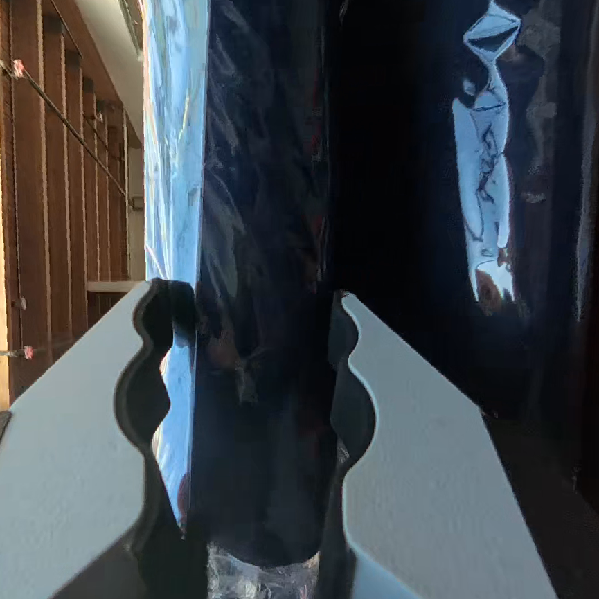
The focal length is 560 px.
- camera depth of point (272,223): 13.0cm
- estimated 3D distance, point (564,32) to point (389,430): 10.6cm
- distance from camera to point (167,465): 13.9cm
